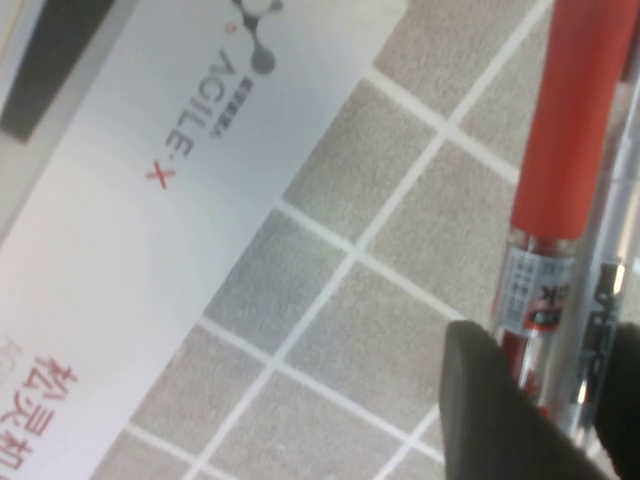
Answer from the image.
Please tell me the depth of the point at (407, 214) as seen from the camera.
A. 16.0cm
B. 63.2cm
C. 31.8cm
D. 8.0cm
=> A
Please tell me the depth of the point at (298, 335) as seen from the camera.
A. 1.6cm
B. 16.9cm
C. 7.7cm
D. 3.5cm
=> B
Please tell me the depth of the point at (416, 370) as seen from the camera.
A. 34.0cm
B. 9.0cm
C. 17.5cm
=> C
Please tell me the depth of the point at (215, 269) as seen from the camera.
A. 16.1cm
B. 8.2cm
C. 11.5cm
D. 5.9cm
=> A
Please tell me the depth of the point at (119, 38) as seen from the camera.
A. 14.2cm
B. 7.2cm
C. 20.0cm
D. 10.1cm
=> A
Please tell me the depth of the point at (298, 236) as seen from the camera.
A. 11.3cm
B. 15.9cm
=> B
